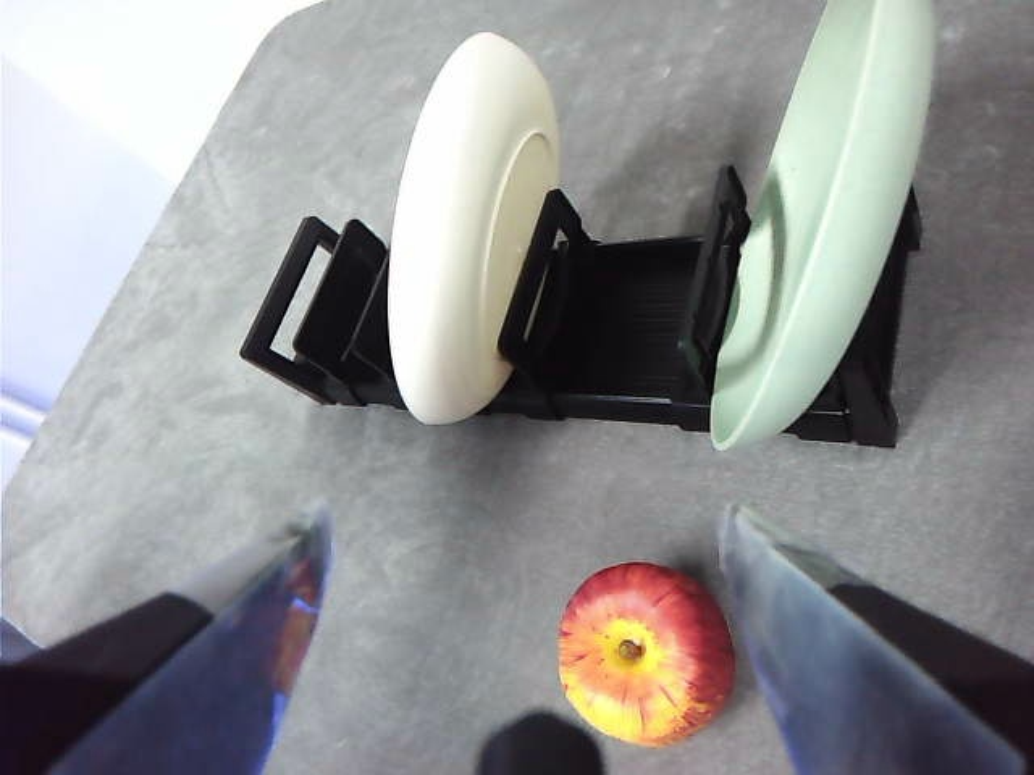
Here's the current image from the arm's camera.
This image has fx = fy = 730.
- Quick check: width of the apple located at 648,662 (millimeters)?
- about 69 millimeters
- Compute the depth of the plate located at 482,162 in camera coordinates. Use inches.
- about 12.0 inches
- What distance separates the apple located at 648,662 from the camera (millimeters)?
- about 282 millimeters
